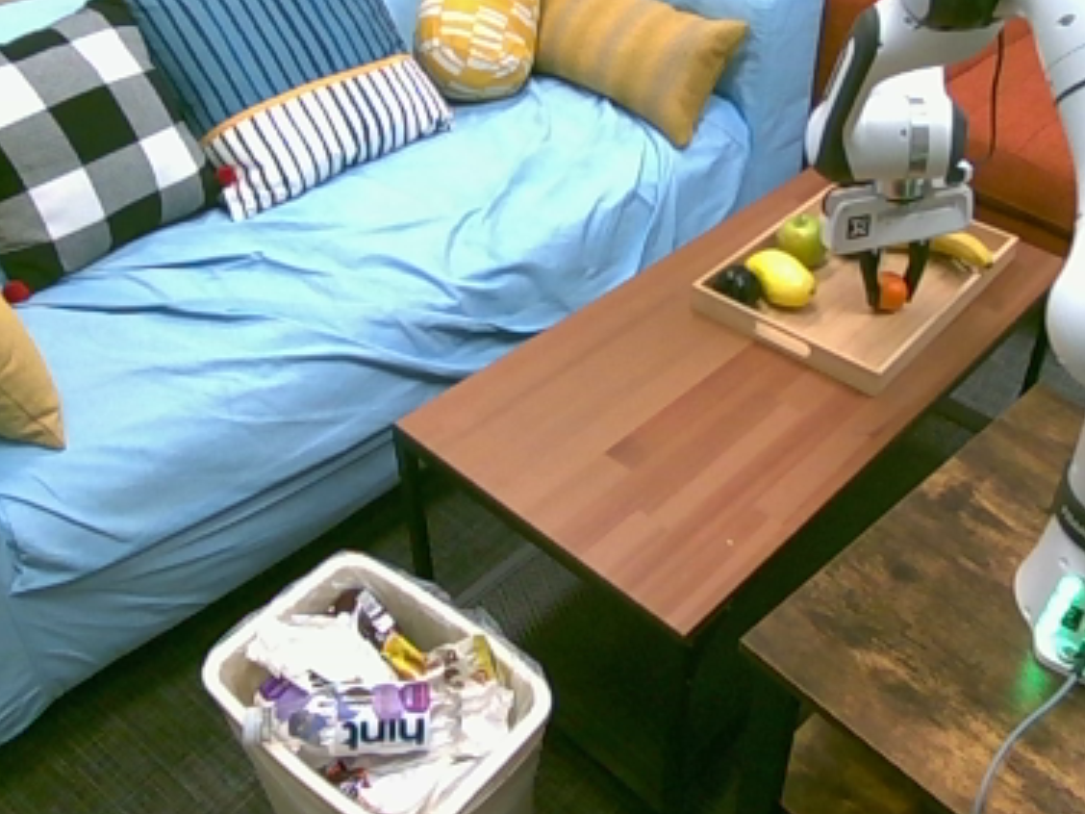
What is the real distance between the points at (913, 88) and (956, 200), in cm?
21.2
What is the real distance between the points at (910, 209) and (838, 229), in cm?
9.9
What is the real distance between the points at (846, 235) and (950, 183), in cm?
14.2
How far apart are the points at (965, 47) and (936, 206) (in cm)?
37.6
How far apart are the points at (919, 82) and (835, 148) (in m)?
0.137
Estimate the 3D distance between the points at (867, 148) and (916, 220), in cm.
22.0
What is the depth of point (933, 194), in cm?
143.7
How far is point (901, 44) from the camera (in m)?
1.132
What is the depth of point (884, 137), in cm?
127.6
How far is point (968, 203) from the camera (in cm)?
146.2
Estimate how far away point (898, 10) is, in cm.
112.9
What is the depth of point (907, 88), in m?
1.321
